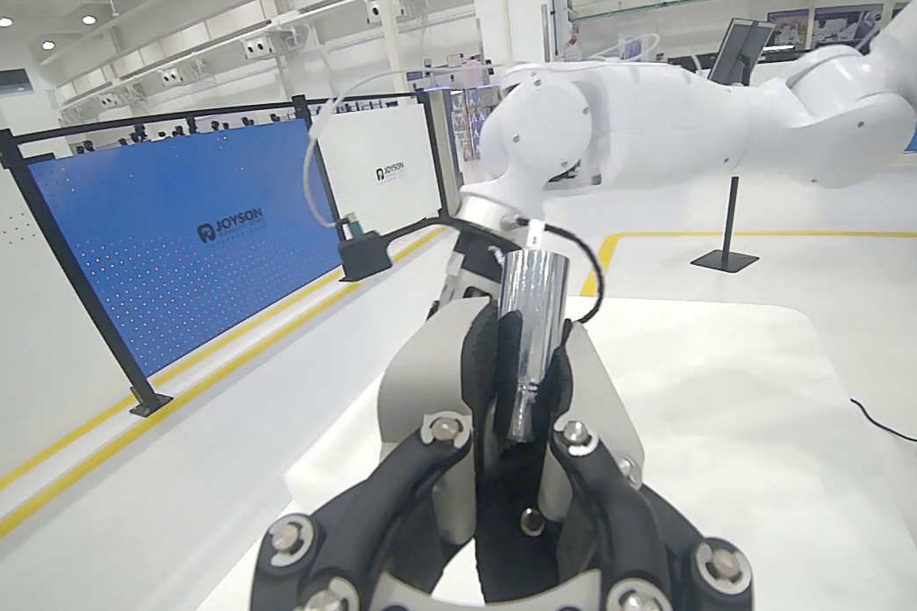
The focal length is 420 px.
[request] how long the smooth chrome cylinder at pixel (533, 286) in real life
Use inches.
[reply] 2.1
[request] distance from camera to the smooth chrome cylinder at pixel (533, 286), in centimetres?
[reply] 11.8
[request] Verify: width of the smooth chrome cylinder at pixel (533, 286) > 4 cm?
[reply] no
